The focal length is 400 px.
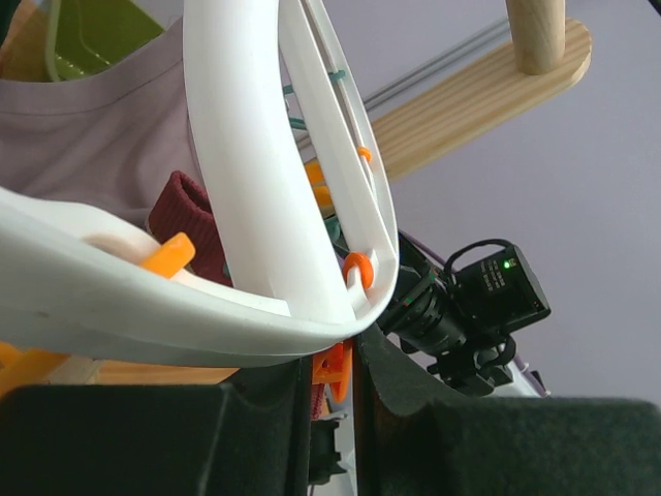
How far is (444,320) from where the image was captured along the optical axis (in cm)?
32.5

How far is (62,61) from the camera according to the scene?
604 millimetres

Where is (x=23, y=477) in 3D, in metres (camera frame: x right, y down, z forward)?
(-0.027, 0.020, 0.034)

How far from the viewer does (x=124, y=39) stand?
610 millimetres

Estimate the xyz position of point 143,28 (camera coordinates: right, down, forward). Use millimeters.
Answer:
(-294, -336, 602)

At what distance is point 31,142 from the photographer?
1.123 feet

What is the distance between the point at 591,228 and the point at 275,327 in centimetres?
95.4

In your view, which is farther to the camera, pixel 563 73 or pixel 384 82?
pixel 384 82

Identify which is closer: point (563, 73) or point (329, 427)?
point (563, 73)

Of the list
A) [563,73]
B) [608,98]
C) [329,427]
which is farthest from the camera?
[608,98]

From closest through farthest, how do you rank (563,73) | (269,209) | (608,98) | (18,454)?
(18,454) < (269,209) < (563,73) < (608,98)

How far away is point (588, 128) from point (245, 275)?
0.99 metres

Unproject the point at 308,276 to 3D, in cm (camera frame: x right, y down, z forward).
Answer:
(-0.8, 0.7, 11.1)

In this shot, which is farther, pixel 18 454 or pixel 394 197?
pixel 394 197

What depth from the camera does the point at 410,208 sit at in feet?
3.22

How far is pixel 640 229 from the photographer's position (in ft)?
2.73

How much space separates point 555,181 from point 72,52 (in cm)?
93.7

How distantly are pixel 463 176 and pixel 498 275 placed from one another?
0.69 m

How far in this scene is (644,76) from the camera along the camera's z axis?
0.85 metres

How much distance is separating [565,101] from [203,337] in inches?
40.34

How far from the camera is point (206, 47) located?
0.12 m

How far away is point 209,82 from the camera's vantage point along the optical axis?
4.51 inches

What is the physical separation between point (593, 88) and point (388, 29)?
49.3 cm
